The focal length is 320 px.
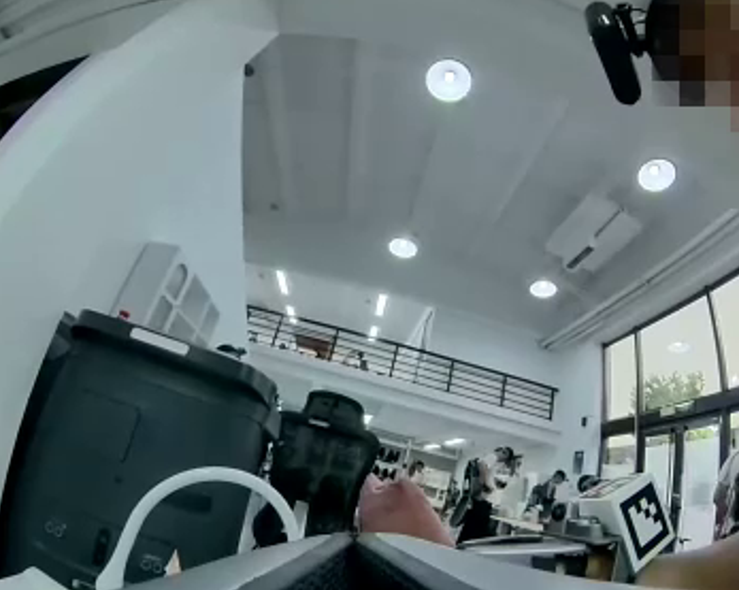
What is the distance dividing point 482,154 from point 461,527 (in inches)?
217.83

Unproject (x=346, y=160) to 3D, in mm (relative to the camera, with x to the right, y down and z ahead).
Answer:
(-409, -2530, 6076)

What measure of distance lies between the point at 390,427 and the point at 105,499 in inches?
261.34

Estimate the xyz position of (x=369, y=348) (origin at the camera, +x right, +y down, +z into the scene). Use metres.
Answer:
(0.008, 1.120, 6.786)

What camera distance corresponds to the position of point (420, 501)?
68.0 cm

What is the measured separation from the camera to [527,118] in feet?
14.894

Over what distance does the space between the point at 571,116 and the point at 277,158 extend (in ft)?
16.553

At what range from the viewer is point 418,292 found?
7030 mm

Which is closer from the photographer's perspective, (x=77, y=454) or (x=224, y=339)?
(x=77, y=454)

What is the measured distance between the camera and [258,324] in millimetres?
6716

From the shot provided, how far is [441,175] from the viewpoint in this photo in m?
5.781

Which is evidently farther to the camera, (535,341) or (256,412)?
(535,341)

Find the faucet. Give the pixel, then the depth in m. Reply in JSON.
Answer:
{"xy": [214, 473], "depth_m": 0.287}

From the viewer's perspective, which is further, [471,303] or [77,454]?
[471,303]

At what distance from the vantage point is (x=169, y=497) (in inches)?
19.64

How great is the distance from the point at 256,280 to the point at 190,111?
528.3 cm

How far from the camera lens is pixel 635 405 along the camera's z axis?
4780 millimetres

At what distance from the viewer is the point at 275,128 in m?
5.759
